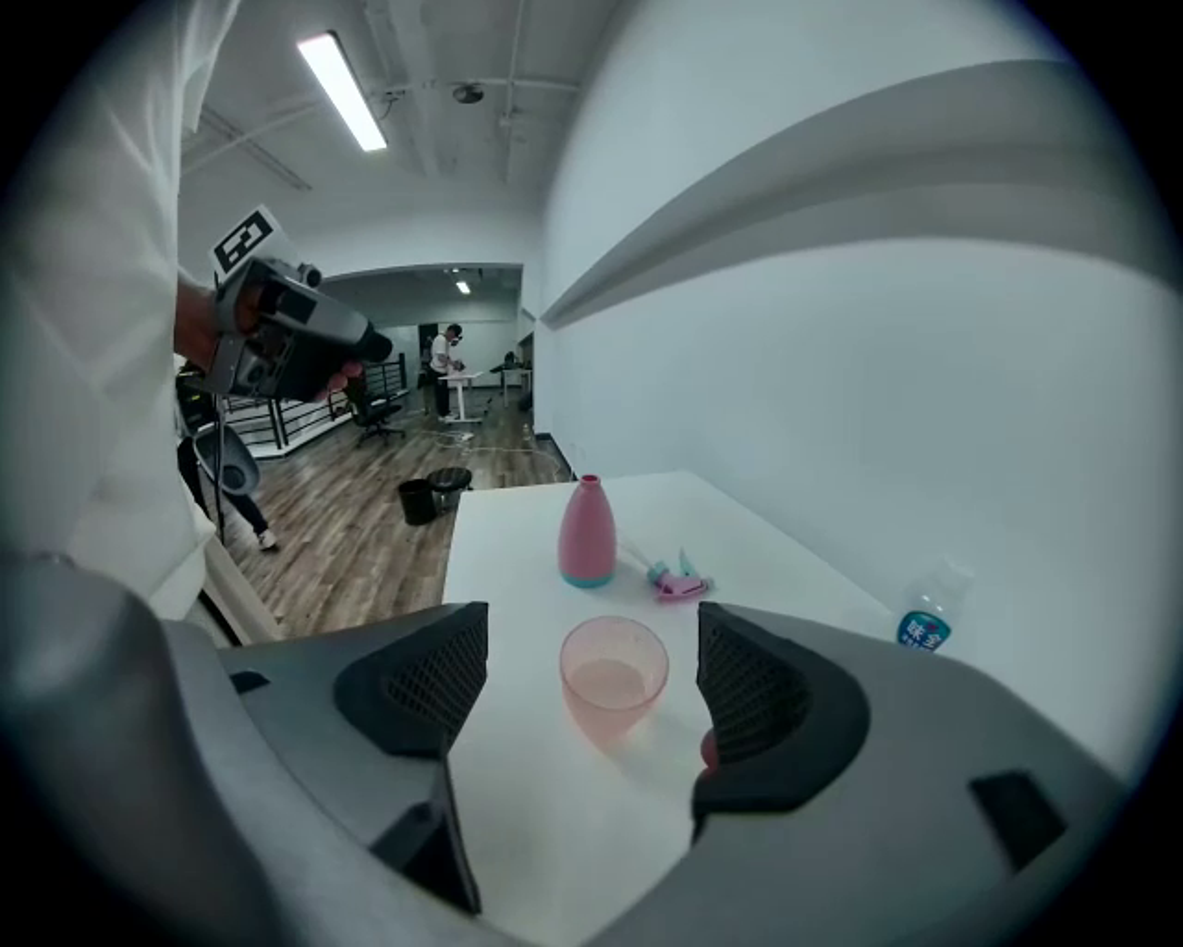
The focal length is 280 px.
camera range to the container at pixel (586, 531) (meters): 0.34
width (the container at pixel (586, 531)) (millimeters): 69
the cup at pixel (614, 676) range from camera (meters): 0.22
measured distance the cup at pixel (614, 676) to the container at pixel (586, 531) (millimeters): 167
